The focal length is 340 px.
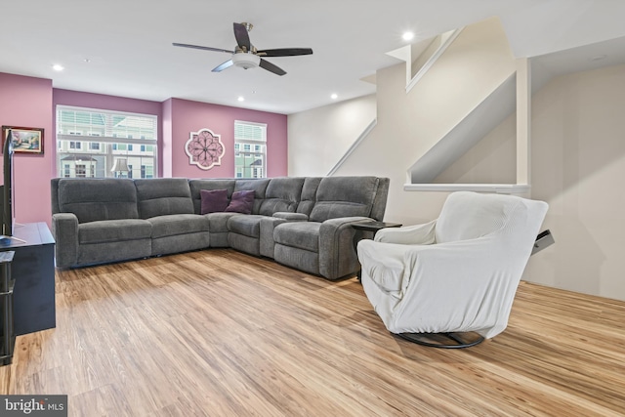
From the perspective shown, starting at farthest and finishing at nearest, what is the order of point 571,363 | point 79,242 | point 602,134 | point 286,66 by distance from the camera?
point 286,66 → point 79,242 → point 602,134 → point 571,363

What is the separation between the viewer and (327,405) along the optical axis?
1520 mm

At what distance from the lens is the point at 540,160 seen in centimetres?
369

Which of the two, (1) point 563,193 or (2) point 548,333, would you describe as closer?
(2) point 548,333

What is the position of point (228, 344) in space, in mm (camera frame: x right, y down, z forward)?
(-520, 836, 2105)

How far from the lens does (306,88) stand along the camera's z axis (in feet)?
20.3

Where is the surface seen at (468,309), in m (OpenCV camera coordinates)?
(0.92, 0.59, 2.01)

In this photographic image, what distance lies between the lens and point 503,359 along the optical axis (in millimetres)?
1931

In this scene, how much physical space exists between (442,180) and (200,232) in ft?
11.4

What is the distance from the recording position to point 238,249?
483 cm

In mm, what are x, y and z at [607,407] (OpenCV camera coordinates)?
(1308, 882, 1515)

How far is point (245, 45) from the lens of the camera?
3514 mm

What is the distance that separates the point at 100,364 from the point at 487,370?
2.09m

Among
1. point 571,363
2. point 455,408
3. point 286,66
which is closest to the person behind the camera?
point 455,408

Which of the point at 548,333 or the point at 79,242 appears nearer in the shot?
the point at 548,333

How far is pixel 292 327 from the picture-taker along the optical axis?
7.72ft

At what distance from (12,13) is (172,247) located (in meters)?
2.93

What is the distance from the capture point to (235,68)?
16.6ft

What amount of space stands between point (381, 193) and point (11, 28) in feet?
14.5

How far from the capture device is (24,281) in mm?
2223

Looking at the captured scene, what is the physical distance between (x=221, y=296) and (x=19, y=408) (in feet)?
5.15

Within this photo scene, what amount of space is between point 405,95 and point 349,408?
411cm
